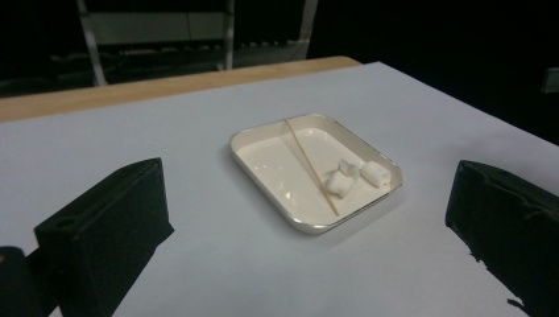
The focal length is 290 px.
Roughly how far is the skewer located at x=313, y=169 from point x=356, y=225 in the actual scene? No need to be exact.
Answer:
~8 cm
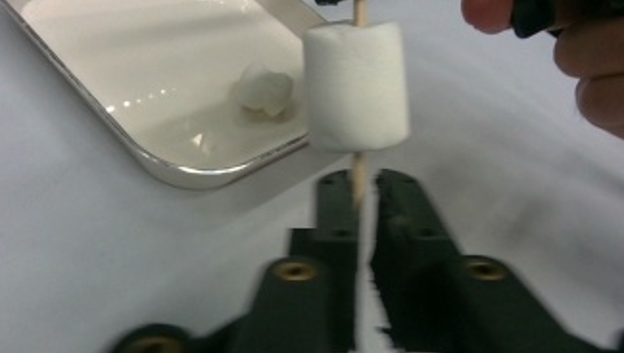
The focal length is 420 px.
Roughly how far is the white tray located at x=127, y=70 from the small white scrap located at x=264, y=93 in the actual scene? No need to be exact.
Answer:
~6 cm
